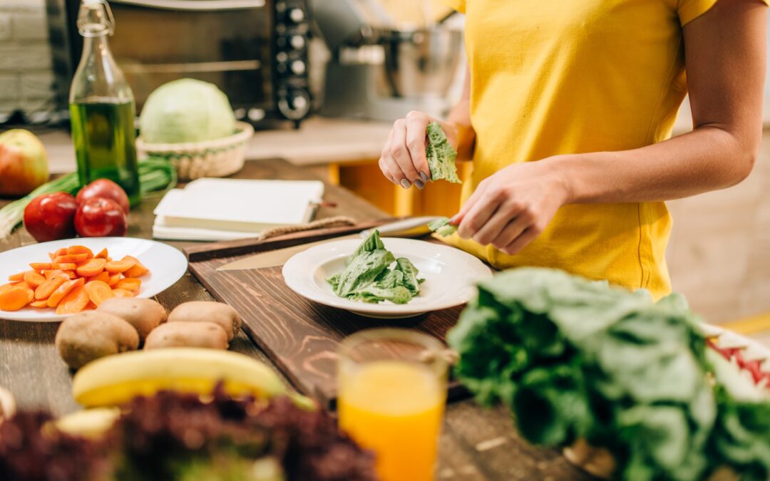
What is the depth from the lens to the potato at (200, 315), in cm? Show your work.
Edges: (173, 308), (240, 329)
True span parallel to the image plane: about 9.7 cm
Apparent span = sqrt((240 - 173)^2 + (329 - 308)^2) = 70 px
Focal length: about 660 px
Depth = focal length * true span / apparent span = 660 * 9.7 / 70 = 91.5 cm
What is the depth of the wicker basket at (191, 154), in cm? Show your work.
Edges: (138, 152), (254, 133)
True span parallel to the image plane: about 33.7 cm
Apparent span = sqrt((254 - 138)^2 + (152 - 133)^2) = 118 px
Depth = focal length * true span / apparent span = 660 * 33.7 / 118 = 188.5 cm
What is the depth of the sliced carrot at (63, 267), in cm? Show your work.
Edges: (52, 266), (77, 266)
True span parallel to the image plane: about 4.2 cm
Apparent span = 77 - 52 = 25 px
Depth = focal length * true span / apparent span = 660 * 4.2 / 25 = 110.9 cm
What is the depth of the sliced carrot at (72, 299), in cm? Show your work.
Edges: (56, 313), (84, 285)
True span parallel to the image plane: about 6.2 cm
Apparent span = sqrt((84 - 56)^2 + (313 - 285)^2) = 40 px
Depth = focal length * true span / apparent span = 660 * 6.2 / 40 = 102.3 cm
